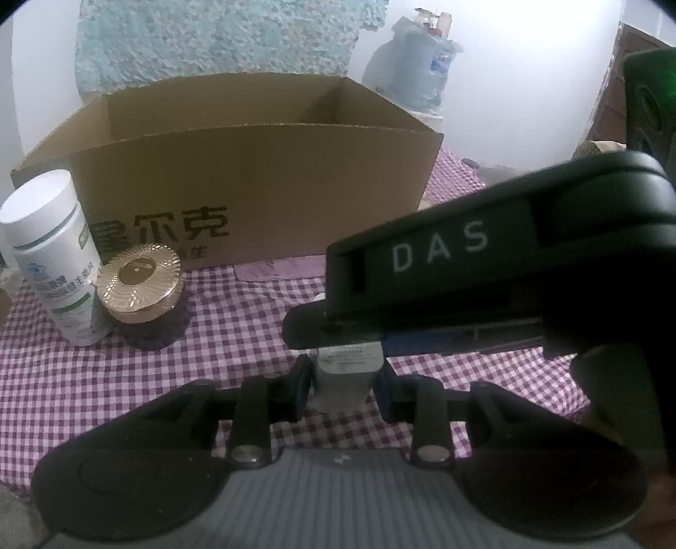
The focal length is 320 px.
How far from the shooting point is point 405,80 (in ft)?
4.173

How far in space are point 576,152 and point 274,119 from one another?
306.3 cm

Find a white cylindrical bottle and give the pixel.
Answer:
(55, 257)

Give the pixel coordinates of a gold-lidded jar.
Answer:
(141, 291)

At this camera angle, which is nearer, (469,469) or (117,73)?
(469,469)

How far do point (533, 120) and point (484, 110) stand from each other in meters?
0.537

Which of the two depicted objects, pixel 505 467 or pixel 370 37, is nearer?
pixel 505 467

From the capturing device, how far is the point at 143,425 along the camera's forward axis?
63mm

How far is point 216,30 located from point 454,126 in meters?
1.444

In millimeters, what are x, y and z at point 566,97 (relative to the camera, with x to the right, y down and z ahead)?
(1818, -1491, 1580)

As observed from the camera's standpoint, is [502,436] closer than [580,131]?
Yes

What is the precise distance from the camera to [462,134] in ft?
5.584

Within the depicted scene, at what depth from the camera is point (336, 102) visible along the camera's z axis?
36.7cm

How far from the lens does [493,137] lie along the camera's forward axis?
176.7 centimetres

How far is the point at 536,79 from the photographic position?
1.435 metres

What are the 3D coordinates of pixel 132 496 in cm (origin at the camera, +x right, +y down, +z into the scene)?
(-3.8, 3.9, 4.0)

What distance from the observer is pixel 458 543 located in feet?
0.119

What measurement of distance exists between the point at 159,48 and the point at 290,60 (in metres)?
0.636

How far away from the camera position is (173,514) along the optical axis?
0.039m
